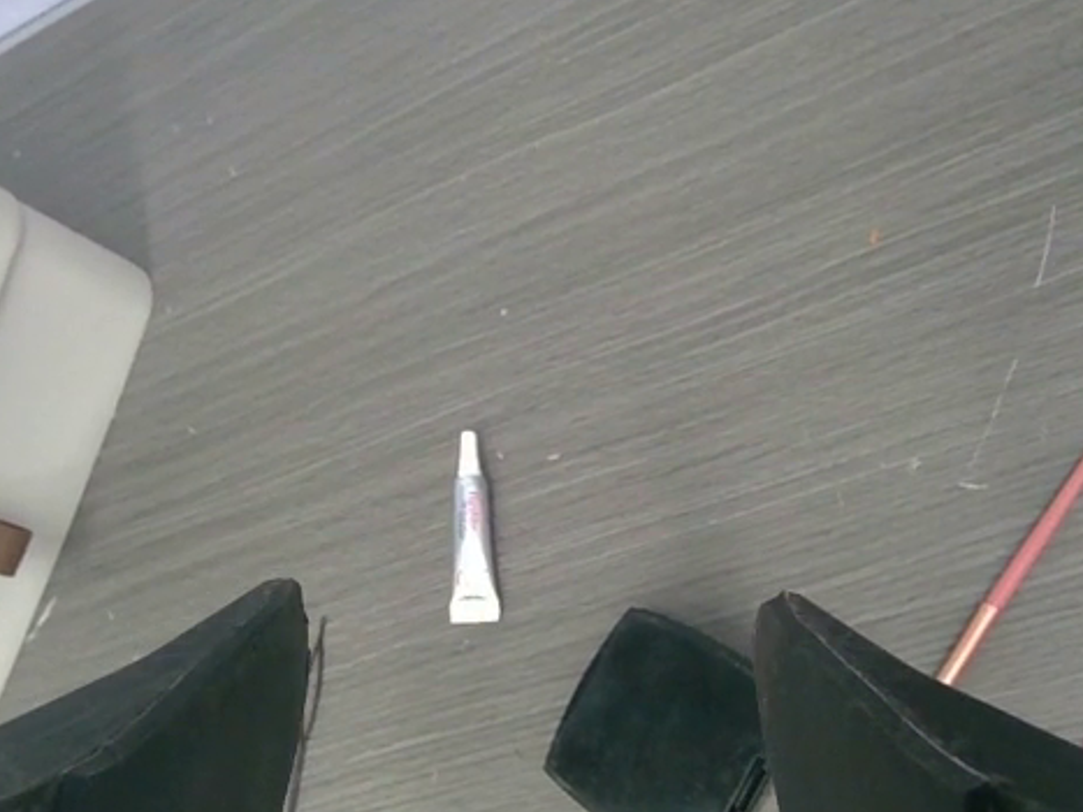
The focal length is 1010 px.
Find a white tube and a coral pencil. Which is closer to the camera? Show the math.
White tube: pixel (474, 590), depth ≈ 36.6 cm
Coral pencil: pixel (1026, 555), depth ≈ 30.0 cm
Depths: 30.0 < 36.6
Closer: coral pencil
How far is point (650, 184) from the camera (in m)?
0.38
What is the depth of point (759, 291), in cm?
35.4
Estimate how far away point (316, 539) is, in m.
0.41
